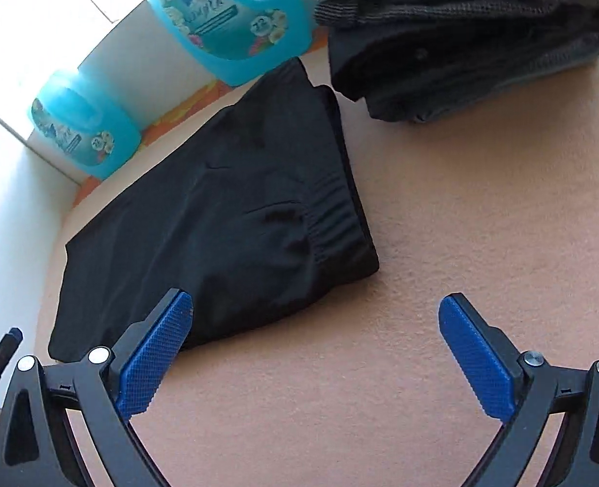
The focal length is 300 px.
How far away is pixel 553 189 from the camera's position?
0.427 feet

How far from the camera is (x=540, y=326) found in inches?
4.40

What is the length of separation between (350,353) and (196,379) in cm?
11.6

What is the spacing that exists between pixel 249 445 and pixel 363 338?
0.330 feet

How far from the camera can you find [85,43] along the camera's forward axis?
0.651 m

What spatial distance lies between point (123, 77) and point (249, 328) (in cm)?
44.9

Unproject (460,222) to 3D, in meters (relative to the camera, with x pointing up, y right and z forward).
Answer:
(0.010, 0.093, 0.155)

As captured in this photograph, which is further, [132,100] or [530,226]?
[132,100]

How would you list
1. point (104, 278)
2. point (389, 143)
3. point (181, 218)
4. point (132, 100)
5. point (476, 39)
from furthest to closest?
point (132, 100) > point (104, 278) > point (181, 218) > point (389, 143) > point (476, 39)

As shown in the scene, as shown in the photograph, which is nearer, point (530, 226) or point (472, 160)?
point (530, 226)

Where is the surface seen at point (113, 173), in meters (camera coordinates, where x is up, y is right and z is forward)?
(0.116, -0.339, 0.454)

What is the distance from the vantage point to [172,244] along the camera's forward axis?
246 mm

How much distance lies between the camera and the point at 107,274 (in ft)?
0.966

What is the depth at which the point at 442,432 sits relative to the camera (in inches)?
4.55

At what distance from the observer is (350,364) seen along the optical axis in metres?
0.153

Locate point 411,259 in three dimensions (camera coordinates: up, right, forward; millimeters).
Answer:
(-10, 63, 161)

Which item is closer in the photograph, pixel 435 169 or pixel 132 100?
pixel 435 169

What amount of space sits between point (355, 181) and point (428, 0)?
130 millimetres

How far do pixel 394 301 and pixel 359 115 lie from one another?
153 mm

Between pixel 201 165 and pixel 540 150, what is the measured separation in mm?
293

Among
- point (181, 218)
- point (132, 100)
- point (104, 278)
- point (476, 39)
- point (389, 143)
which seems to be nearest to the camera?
point (476, 39)

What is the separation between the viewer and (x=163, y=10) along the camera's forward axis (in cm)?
24.2

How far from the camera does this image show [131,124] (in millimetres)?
433
